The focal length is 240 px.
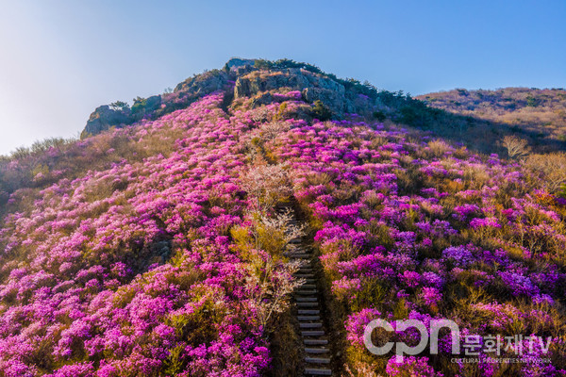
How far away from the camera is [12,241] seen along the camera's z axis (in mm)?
13422

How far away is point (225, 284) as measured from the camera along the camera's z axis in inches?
363

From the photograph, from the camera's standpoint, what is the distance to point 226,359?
6.75 metres

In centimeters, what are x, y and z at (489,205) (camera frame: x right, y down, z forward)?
(1118, 95, 1284)

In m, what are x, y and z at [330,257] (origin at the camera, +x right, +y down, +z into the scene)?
(1.98, 2.88, 9.82)

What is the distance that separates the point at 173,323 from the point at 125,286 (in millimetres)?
3410

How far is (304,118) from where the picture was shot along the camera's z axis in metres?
28.8

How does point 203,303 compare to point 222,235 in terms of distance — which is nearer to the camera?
point 203,303

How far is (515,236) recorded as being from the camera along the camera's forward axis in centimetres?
1042

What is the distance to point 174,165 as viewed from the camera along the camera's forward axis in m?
20.2

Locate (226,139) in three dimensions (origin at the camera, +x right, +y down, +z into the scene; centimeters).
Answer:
(-591, -522, 2492)

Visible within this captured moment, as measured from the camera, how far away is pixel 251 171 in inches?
594

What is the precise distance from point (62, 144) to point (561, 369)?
1518 inches

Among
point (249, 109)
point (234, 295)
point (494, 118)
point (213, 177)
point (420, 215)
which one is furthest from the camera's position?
point (494, 118)

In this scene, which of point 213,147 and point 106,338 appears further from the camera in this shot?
point 213,147

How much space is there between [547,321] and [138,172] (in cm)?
2423

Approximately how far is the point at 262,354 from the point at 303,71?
159 ft

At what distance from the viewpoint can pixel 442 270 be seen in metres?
8.62

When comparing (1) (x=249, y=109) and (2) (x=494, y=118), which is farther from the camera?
(2) (x=494, y=118)

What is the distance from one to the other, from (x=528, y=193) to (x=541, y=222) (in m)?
4.78

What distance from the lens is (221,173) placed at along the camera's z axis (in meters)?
17.9

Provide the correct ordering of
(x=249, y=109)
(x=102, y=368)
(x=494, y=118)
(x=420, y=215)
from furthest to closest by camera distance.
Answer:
(x=494, y=118) → (x=249, y=109) → (x=420, y=215) → (x=102, y=368)

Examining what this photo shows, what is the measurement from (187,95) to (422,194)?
133 ft
